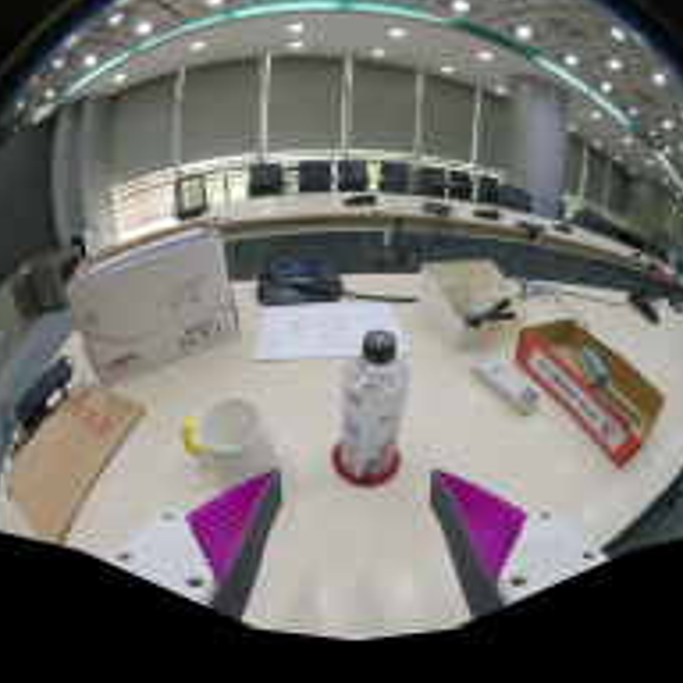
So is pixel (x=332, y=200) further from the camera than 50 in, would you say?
Yes
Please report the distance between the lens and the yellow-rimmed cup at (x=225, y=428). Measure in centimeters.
Roughly 37.3 cm
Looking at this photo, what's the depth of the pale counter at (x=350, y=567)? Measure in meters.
Roughly 0.266 m
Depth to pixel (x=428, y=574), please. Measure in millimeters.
Roughly 253 mm
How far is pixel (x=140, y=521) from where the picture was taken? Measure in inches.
Roughly 11.1 in
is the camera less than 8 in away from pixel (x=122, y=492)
No
